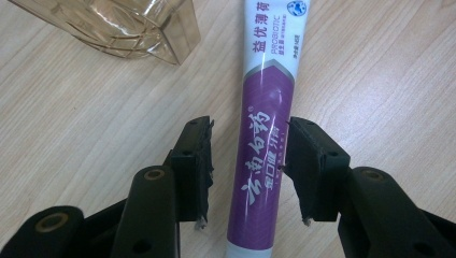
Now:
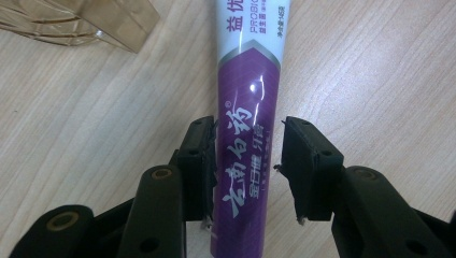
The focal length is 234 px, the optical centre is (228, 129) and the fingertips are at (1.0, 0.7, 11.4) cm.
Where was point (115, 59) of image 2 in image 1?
[159, 70]
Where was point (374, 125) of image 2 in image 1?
[375, 137]
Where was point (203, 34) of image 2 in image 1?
[232, 55]
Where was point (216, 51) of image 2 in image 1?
[242, 67]
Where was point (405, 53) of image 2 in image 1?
[402, 77]
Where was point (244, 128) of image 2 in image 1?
[263, 128]
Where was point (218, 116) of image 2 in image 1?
[242, 118]
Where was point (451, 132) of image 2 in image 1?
[445, 148]
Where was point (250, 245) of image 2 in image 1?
[264, 230]
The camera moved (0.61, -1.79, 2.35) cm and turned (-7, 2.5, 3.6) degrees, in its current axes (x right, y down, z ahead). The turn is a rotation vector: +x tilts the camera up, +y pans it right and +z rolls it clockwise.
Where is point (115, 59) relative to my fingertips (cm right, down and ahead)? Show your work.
In image 1: (159, 70)
Lens distortion: small
Corrected for the turn = (159, 70) rotated by (7, -2.5, -3.6) degrees = (140, 42)
Parallax in x = 140 - 115 = 25 px
Pixels from centre = 140 - 228 = -88 px
Depth = (focal length * move right - pixels from centre * move ahead) / parallax = (234 * 0.61 - (-88) * 2.35) / 25 = (142.74 - (-206.8)) / 25 = 349.54 / 25 = 14.0 cm
Right of the camera = (x - centre x) * depth / focal length = (115 - 228) * 14.0 / 234 = -6.8 cm
Down from the camera = (y - centre y) * depth / focal length = (59 - 129) * 14.0 / 234 = -4.2 cm
Offset = (right, down, depth) - fingertips = (-6.8, -4.2, 14.0) - (1.0, 0.7, 11.4) = (-7.8, -4.9, 2.6) cm
Between the fingers? no
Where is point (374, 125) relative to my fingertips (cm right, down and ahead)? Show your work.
In image 1: (375, 137)
Lens distortion: small
Corrected for the turn = (375, 137) rotated by (7, -2.5, -3.6) degrees = (361, 100)
Parallax in y = 100 - 125 = -25 px
Pixels from centre = 100 - 129 = -29 px
Depth = (focal length * move down - pixels from centre * move ahead) / parallax = (234 * (-1.79) - (-29) * 2.35) / (-25) = (-418.86 - (-68.15)) / (-25) = -350.71 / (-25) = 14.0 cm
Right of the camera ~ 8.9 cm
Down from the camera ~ -0.2 cm
Offset = (right, down, depth) - fingertips = (8.9, -0.2, 14.0) - (1.0, 0.7, 11.4) = (7.9, -0.9, 2.6) cm
Between the fingers? no
